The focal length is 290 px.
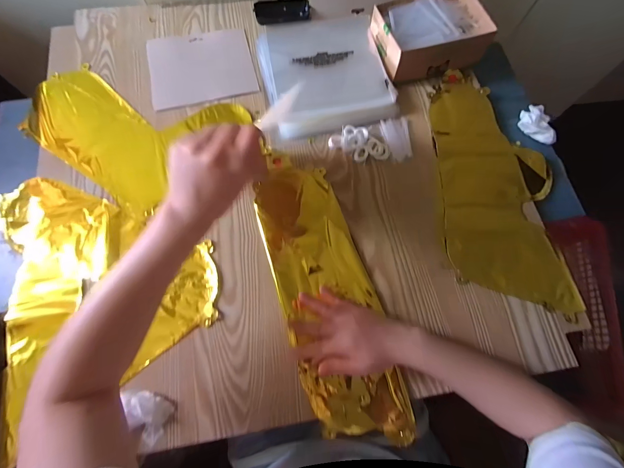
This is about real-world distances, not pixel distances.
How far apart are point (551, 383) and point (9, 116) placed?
4.211 ft

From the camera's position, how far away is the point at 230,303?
42.5 cm

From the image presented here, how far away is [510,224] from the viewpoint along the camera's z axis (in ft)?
1.536

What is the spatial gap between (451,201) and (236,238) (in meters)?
0.355

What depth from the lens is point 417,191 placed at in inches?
18.91

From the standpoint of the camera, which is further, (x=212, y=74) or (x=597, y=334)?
(x=597, y=334)

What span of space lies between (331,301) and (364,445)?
0.271 metres

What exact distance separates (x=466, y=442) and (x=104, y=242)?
76.2 cm

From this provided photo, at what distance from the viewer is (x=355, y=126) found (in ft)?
1.692

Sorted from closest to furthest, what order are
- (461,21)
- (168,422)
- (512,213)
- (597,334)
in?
1. (168,422)
2. (512,213)
3. (461,21)
4. (597,334)

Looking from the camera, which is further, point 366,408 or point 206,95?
point 206,95

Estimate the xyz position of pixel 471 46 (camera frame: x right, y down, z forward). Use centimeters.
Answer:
(28.4, -33.4, 51.6)

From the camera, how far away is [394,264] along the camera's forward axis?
0.446m

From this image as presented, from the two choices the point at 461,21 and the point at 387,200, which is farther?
the point at 461,21

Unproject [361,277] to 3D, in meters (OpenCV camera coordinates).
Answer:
(0.075, 0.066, 0.439)

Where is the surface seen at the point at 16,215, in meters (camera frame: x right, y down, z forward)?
(-0.486, -0.031, 0.477)

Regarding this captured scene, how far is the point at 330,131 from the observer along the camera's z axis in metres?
0.513

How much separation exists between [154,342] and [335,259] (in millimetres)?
282

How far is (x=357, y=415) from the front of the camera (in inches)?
14.96

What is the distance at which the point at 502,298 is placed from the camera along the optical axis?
17.09 inches

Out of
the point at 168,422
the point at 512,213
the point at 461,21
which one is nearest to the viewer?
the point at 168,422

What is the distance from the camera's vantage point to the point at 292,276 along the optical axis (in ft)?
1.446

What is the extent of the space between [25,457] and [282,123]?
0.499 meters
